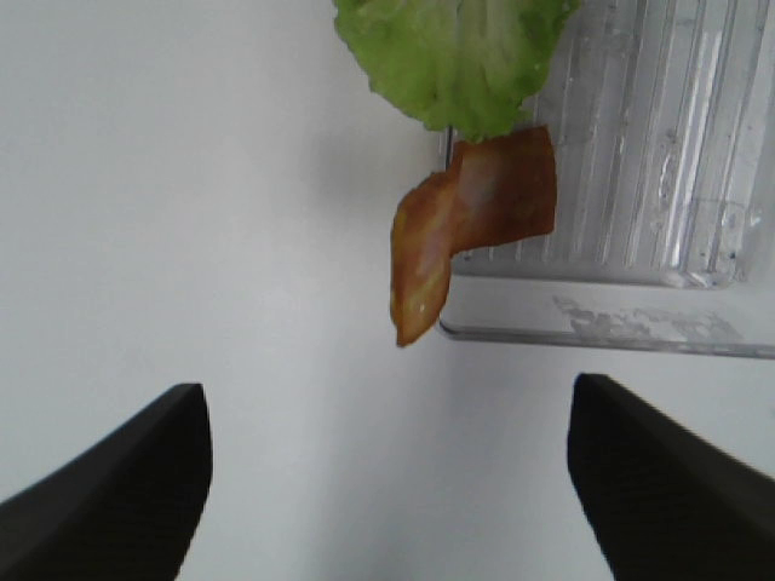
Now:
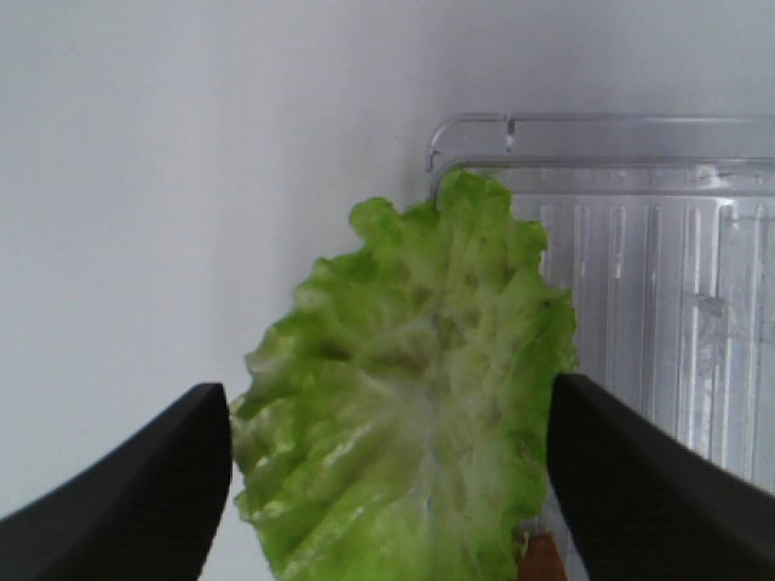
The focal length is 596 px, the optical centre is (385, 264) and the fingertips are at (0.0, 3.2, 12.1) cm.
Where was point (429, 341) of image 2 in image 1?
out of view
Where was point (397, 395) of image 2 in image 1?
out of view
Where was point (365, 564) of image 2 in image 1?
[406, 47]
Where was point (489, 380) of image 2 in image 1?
out of view
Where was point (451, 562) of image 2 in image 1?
[471, 75]
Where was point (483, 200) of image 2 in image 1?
out of view
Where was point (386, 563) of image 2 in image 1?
[423, 51]
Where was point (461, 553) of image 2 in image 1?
[480, 73]
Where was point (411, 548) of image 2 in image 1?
[442, 43]
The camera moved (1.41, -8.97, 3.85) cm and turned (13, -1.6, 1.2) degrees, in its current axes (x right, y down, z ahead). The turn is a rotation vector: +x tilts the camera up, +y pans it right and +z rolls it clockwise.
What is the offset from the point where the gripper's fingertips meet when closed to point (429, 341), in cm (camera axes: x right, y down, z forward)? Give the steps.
Match in image 1: out of view, so can't triangulate
Depth by eye ≈ 14.0 cm
Right of the camera = (x - centre x) * depth / focal length = (429 - 385) * 14.0 / 596 = 1.0 cm
Down from the camera = (y - centre y) * depth / focal length = (341 - 264) * 14.0 / 596 = 1.8 cm
From the fingertips = (right, down, depth) - fingertips = (1.0, 1.8, 14.0) - (0.0, 3.2, 12.1) = (1.0, -1.4, 1.9) cm
If I closed now, would that point be between the fingertips? no
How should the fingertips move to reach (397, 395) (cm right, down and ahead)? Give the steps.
Match in image 1: out of view, so can't triangulate
Depth by eye ≈ 13.6 cm
Right of the camera = (x - centre x) * depth / focal length = (397 - 385) * 13.6 / 596 = 0.3 cm
Down from the camera = (y - centre y) * depth / focal length = (395 - 264) * 13.6 / 596 = 3.0 cm
From the fingertips = (right, down, depth) - fingertips = (0.3, 3.0, 13.6) - (0.0, 3.2, 12.1) = (0.3, -0.2, 1.5) cm
If I closed now, would that point be between the fingertips? maybe
